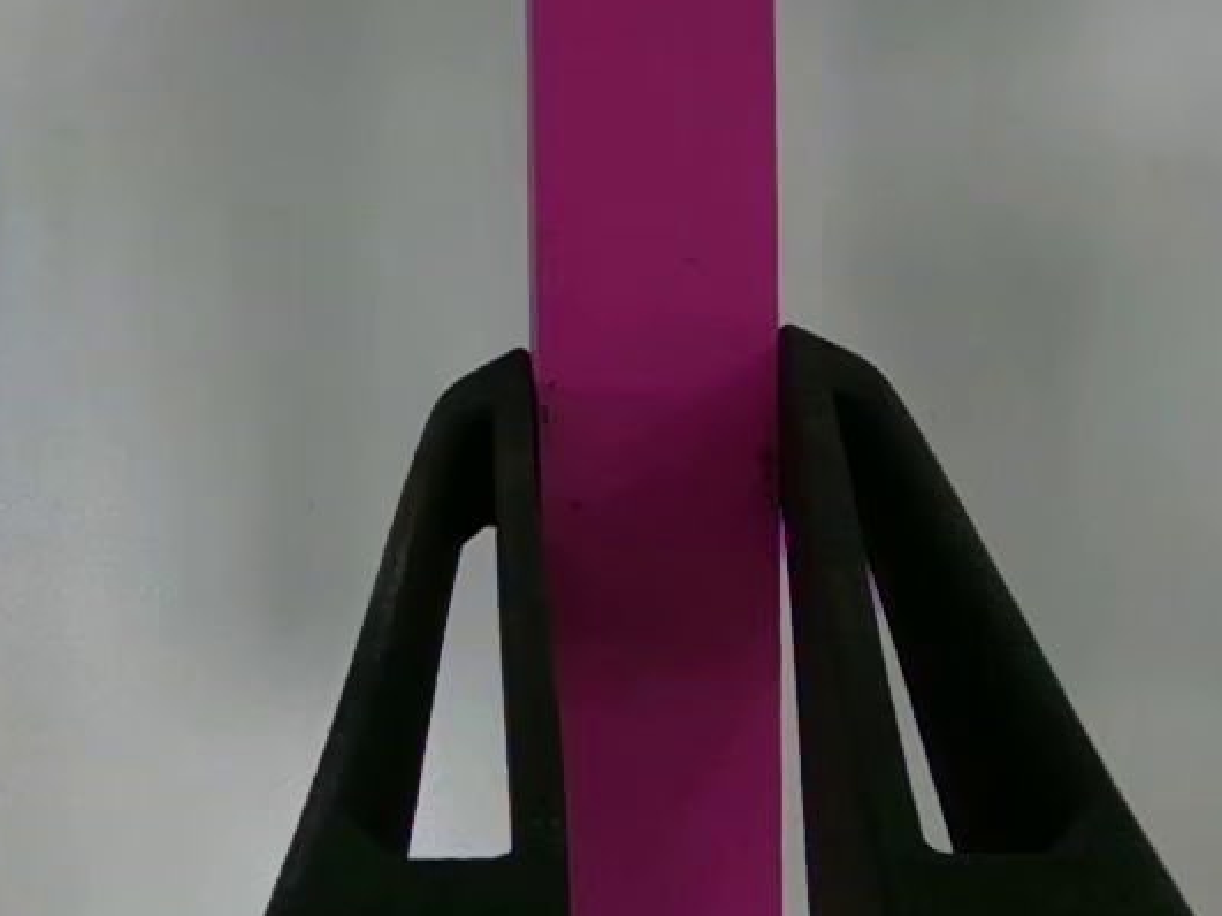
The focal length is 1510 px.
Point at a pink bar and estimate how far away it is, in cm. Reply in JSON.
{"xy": [657, 72], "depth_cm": 12.2}
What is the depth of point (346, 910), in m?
0.082
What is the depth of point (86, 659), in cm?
17.7
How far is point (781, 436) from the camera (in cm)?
12.4
